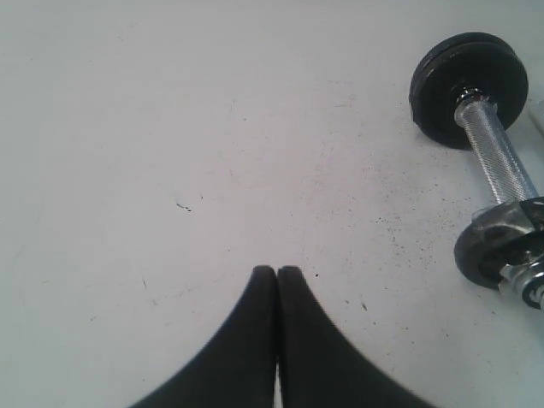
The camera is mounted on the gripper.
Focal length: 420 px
<question>Quick one: depth of the spot at (283,230)? Tell me briefly.</question>
<answer>That's 300 mm.</answer>
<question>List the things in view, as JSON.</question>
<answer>["dumbbell", "white surface", "black gripper fingers"]</answer>
<question>For this image, determine the depth of the discs @ (491,73). Tell me briefly.</question>
<answer>The discs @ (491,73) sit about 339 mm away.</answer>
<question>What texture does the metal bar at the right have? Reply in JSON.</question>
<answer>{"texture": "knurled"}</answer>
<question>Do you think the spot at (183,93) or the spot at (532,292) is closer to the camera? Tell me briefly.</question>
<answer>Looks like the spot at (532,292).</answer>
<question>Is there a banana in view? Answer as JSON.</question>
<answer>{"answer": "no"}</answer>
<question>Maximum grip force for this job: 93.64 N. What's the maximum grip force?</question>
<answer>93.64 N</answer>
<question>how much deeper in the frame is the spot at (485,87) than the spot at (370,340)
Tell me briefly.</question>
<answer>Roughly 97 mm.</answer>
